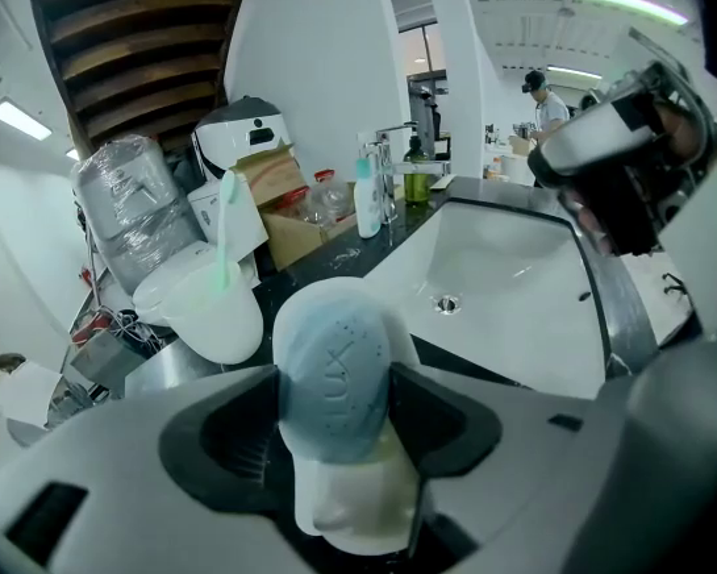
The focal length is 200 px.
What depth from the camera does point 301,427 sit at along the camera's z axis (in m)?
0.084

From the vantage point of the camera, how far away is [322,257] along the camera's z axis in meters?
0.307

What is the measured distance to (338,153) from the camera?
39.88 inches

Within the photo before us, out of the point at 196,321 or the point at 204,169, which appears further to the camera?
the point at 204,169

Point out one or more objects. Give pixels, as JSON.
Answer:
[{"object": "white soap dish", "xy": [357, 503]}]

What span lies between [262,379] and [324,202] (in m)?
1.049

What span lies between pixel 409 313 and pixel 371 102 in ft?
3.212

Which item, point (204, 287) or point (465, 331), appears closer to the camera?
point (204, 287)

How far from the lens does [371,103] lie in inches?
28.62

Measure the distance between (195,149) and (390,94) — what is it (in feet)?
3.783

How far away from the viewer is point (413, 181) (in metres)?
0.421

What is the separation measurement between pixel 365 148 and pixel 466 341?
15.33 inches

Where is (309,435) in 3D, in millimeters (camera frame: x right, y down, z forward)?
(-22, 72, 83)

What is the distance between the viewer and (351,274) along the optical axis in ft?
0.892

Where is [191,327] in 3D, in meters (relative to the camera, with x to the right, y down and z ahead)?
(-0.122, 0.032, 0.117)

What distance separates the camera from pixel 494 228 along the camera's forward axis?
422 mm

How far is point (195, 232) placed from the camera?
0.872 meters
